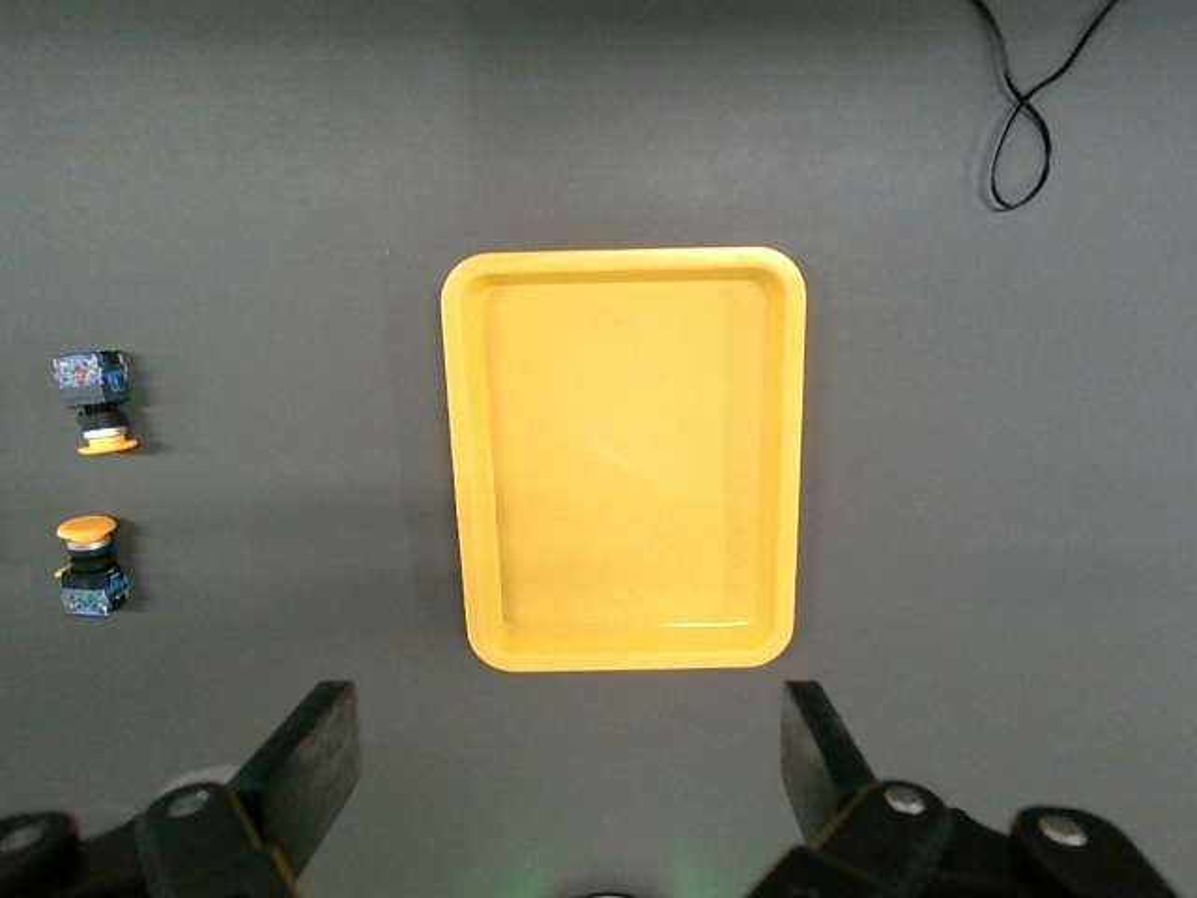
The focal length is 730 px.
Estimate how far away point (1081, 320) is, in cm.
55.0
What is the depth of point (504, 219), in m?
0.542
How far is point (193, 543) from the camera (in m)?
0.610
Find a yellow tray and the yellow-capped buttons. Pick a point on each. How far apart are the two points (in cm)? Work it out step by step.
Yellow tray: pixel (625, 459), depth ≈ 58.2 cm
Yellow-capped buttons: pixel (94, 403), depth ≈ 55.5 cm
Offset in the image plane ≈ 41.4 cm
Depth offset = 58.2 - 55.5 = 2.7 cm
Total distance = sqrt(offset in the image plane^2 + depth offset^2) = sqrt(41.4^2 + 2.7^2) = 41.5 cm
